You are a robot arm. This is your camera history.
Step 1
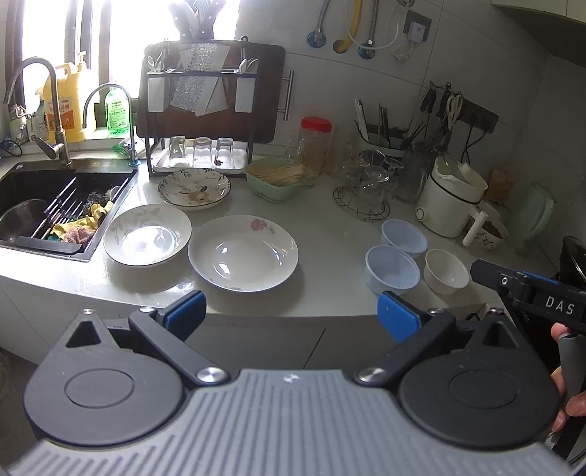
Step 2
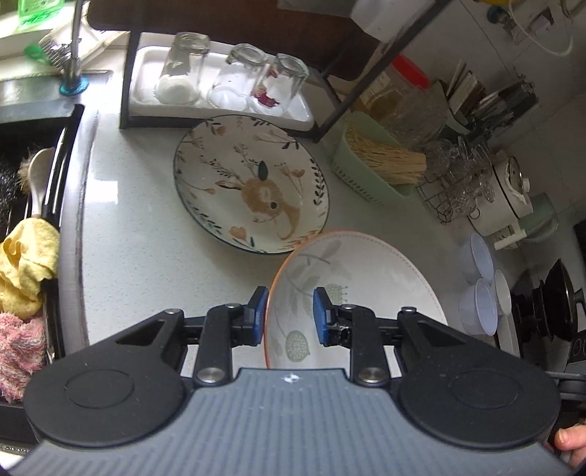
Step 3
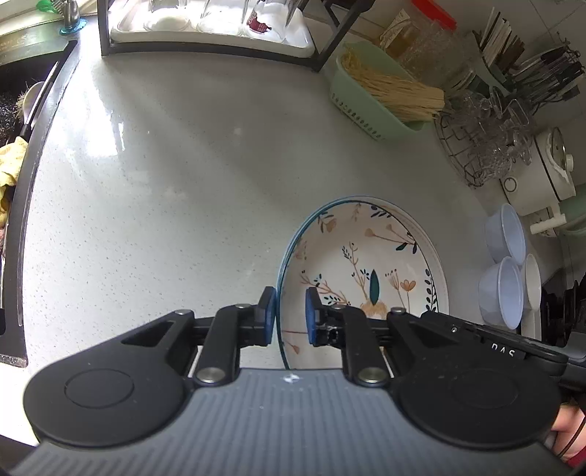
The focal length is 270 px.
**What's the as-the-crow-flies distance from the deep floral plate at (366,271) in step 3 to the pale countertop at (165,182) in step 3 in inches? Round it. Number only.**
8

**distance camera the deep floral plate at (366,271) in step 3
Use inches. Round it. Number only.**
10

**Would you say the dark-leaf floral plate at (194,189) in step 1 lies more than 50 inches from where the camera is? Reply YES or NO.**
NO

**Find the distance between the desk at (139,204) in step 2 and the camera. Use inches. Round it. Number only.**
9

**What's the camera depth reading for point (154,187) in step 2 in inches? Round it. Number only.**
10

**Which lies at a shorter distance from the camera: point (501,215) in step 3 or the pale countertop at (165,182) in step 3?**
pale countertop at (165,182) in step 3

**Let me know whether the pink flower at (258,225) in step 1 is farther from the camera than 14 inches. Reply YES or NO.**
YES

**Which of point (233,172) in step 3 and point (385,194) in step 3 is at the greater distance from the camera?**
point (385,194) in step 3

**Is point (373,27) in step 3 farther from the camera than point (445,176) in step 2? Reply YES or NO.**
NO

